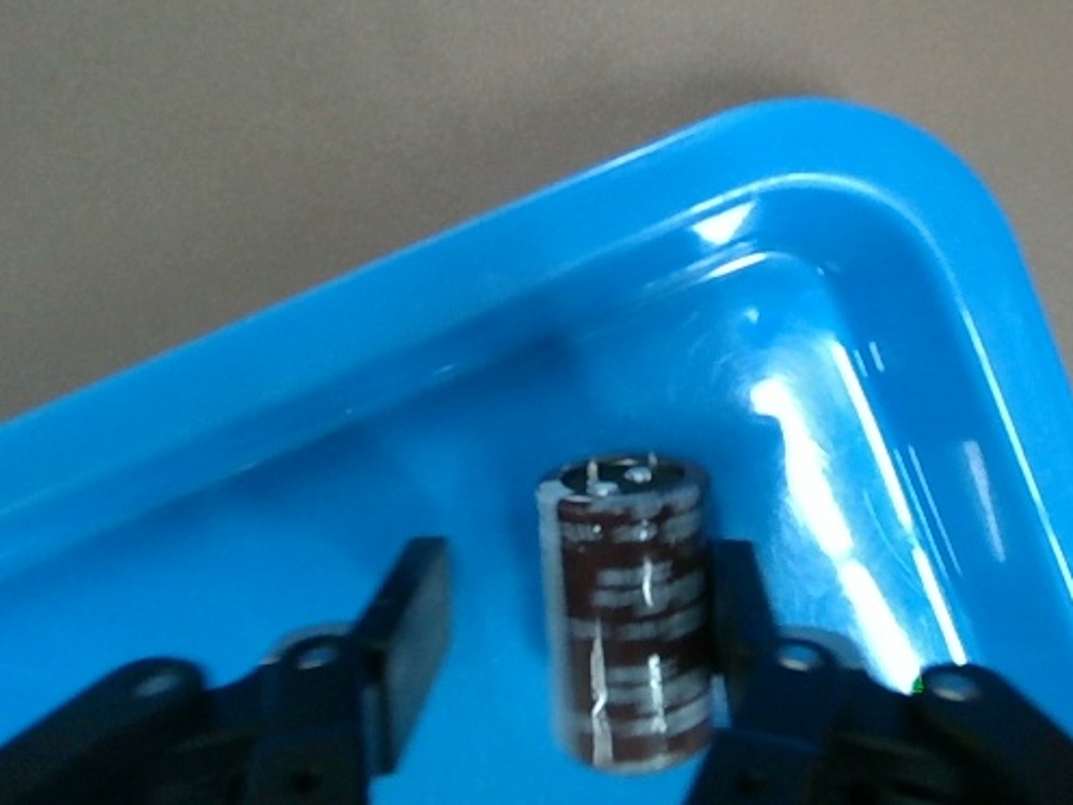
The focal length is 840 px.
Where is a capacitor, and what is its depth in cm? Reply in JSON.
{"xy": [576, 600], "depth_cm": 13.2}
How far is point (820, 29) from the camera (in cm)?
15.7
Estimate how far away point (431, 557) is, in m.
0.151
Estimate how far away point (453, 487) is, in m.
0.157
